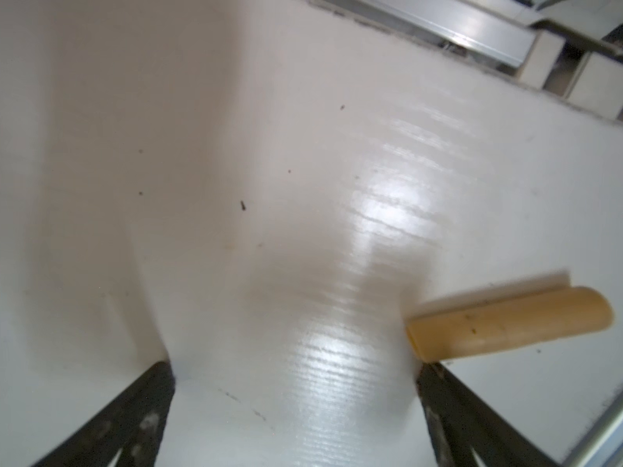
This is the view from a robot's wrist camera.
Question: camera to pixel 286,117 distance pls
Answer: 2.8 inches.

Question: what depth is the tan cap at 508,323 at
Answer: 3.4 inches.

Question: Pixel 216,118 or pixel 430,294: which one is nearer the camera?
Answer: Pixel 216,118.

